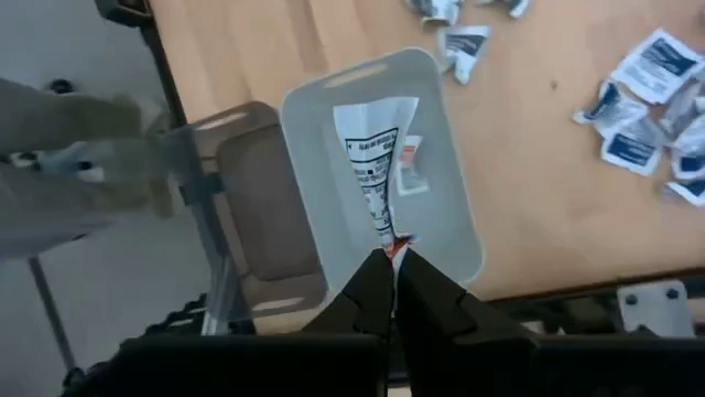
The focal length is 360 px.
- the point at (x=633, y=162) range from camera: 30.8 centimeters
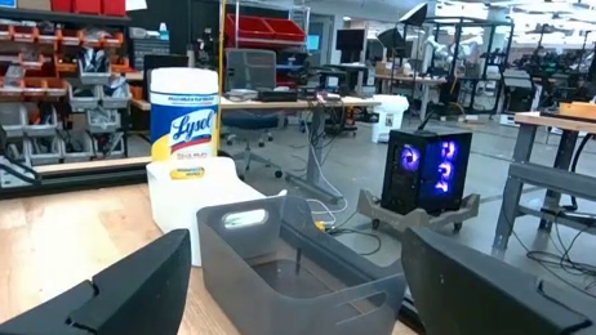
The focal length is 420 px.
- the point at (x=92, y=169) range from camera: 74.2 centimeters
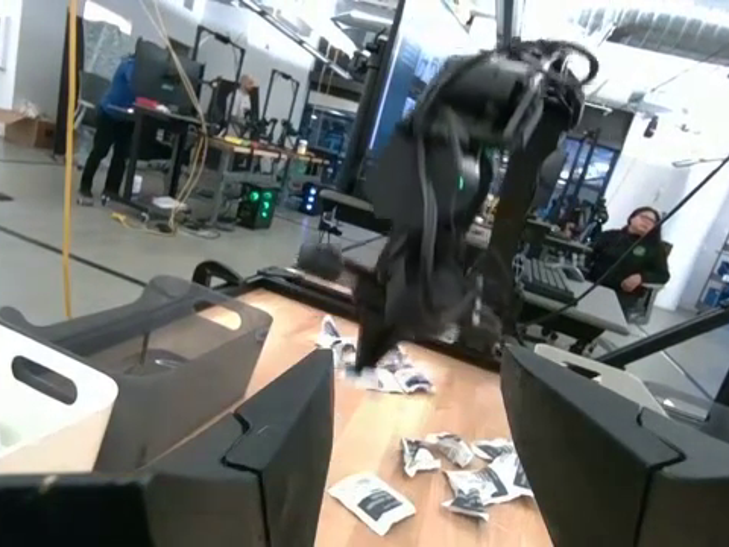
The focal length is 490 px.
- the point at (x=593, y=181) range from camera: 482.6 centimeters
